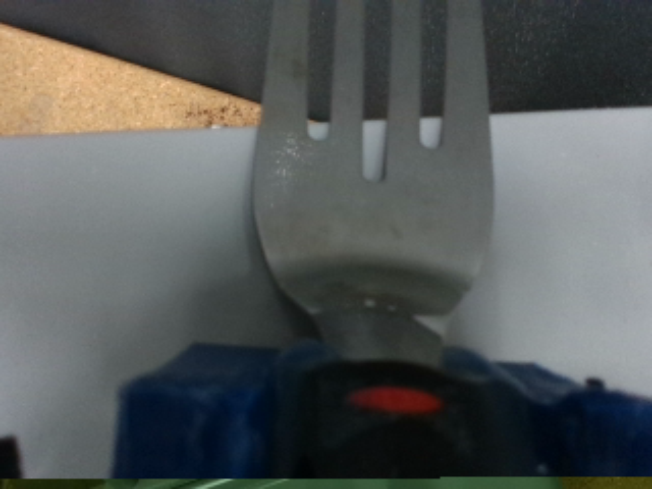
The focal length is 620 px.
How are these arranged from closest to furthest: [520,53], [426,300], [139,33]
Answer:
[426,300] → [520,53] → [139,33]

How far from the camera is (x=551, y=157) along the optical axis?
0.380ft

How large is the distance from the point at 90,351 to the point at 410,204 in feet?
0.186

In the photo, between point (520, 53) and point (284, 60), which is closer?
point (284, 60)

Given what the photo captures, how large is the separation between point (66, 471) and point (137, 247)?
1.40 inches

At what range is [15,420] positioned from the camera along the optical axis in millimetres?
94

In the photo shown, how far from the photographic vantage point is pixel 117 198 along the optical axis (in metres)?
0.106

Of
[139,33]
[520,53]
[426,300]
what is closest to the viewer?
[426,300]

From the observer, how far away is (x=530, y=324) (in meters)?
0.105

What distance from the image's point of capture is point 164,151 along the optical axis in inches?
4.34

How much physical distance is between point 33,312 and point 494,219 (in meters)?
0.078

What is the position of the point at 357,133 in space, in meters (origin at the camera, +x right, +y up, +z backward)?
(0.004, 0.020, -0.112)

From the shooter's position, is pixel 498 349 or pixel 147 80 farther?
pixel 147 80

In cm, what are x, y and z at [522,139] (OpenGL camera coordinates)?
(3.5, 1.9, -11.7)

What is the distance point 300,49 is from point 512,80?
22.6 centimetres

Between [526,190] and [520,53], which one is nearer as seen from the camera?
[526,190]

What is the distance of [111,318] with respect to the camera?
0.100 metres

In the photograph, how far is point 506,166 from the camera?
4.51 inches

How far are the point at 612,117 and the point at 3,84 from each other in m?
0.380

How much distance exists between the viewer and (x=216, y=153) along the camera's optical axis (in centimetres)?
11.1

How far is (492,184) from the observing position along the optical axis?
0.357ft

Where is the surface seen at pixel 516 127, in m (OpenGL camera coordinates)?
(0.034, 0.022, -0.118)

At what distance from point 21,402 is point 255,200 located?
0.155ft
